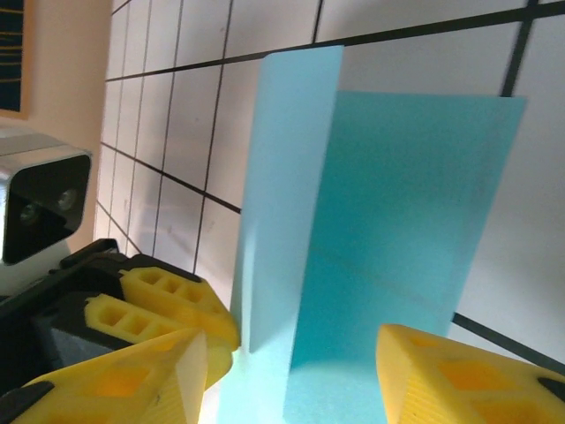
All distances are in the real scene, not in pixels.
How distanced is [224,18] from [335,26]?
0.12 metres

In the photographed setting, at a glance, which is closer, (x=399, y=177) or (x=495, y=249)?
(x=495, y=249)

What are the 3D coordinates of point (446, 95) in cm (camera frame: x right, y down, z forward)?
(5.9, -4.3, 12.5)

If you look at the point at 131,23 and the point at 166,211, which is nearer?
the point at 166,211

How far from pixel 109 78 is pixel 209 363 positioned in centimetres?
54.7

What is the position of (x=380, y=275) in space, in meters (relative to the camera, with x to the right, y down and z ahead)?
(0.041, 0.025, 0.146)

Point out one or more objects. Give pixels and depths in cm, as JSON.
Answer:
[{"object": "paper", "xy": [406, 230], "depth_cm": 13.7}]

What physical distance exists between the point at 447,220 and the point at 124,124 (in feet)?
1.52

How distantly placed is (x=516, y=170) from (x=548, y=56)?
3.4 cm

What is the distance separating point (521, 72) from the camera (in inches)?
4.21

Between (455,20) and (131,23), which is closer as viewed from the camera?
(455,20)

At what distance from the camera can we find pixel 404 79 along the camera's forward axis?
0.14m

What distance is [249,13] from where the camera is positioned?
23.0 cm

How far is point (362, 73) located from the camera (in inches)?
6.11

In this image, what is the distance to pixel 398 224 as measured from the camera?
0.459 feet

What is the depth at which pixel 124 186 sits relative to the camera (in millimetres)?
464

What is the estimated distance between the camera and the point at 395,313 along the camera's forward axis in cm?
14.0

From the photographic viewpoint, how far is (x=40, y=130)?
590 millimetres
